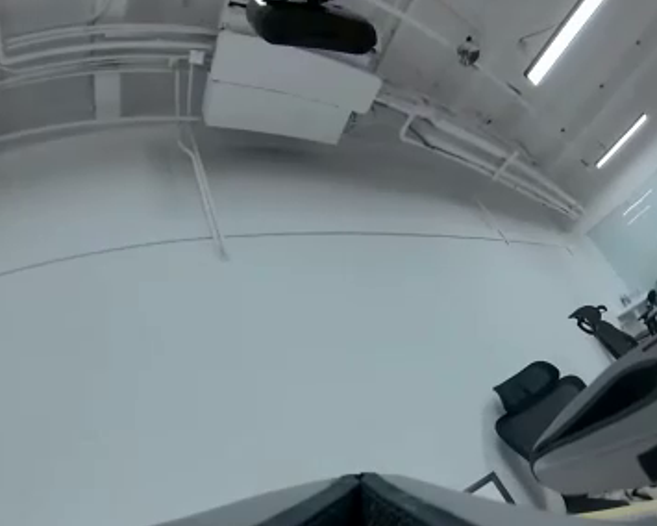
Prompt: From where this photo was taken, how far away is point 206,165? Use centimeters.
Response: Roughly 158.5 cm

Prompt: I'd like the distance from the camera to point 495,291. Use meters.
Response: Roughly 1.773 m

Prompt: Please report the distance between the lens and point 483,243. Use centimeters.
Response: Roughly 221.9 cm

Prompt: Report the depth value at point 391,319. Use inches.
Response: Roughly 48.6 in

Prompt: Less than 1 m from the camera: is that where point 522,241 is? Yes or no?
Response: No

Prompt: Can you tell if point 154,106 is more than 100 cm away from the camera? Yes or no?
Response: Yes

